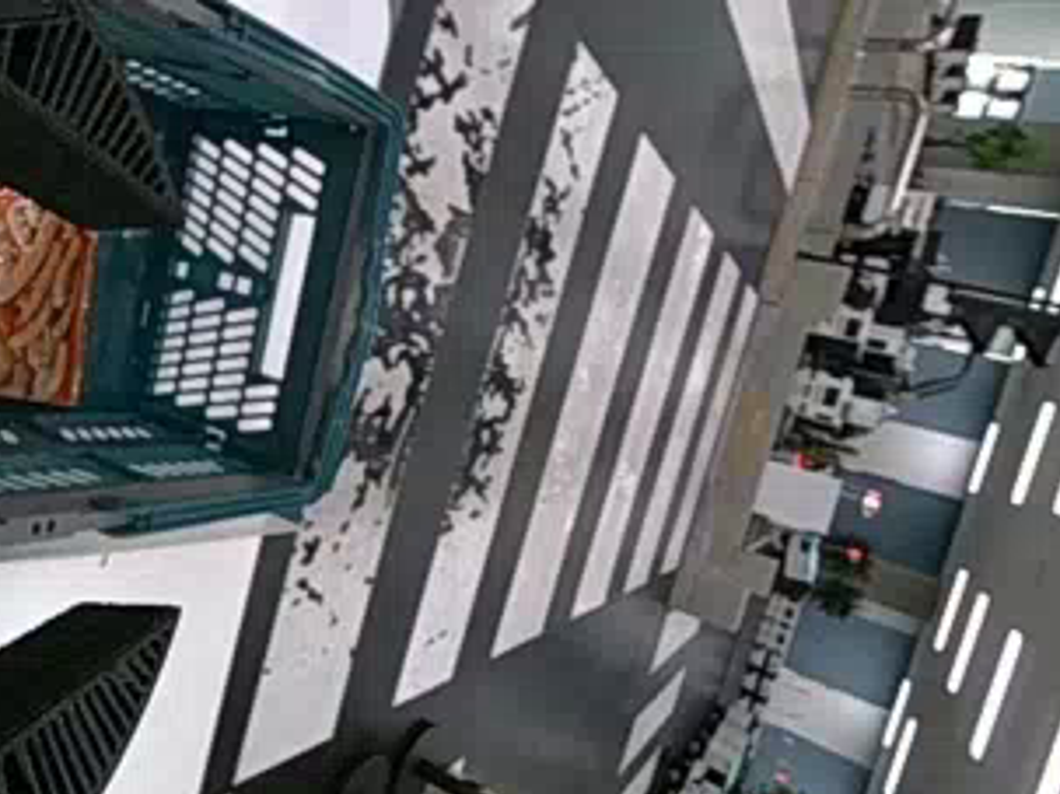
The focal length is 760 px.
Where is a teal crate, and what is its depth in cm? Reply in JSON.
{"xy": [197, 442], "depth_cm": 43.4}
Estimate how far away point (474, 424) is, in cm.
248.9
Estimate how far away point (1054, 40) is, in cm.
1186.3
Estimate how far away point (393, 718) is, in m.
2.598
